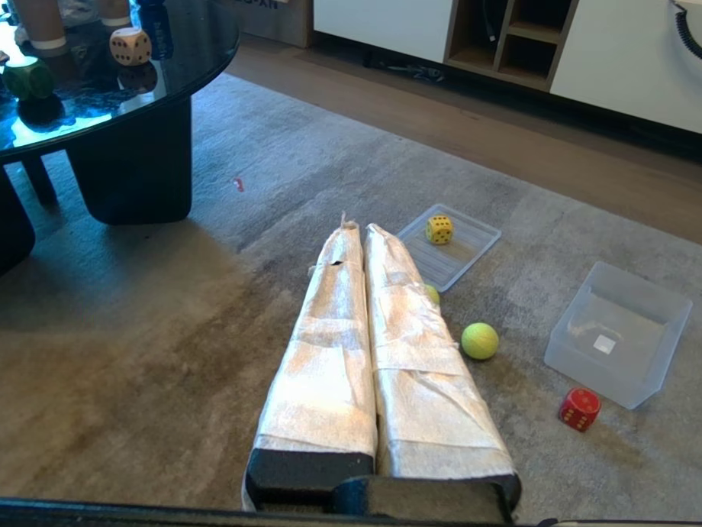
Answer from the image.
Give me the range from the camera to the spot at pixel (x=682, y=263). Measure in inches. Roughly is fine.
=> Around 47 inches.
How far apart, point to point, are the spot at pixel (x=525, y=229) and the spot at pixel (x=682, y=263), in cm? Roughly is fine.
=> Around 35 centimeters.
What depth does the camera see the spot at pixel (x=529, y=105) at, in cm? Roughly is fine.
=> Around 182 centimeters.
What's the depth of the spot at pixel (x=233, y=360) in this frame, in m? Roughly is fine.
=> Around 0.90 meters.
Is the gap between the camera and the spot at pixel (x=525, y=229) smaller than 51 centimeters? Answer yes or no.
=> No.
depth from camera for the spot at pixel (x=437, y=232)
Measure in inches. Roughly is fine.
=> Around 45 inches.
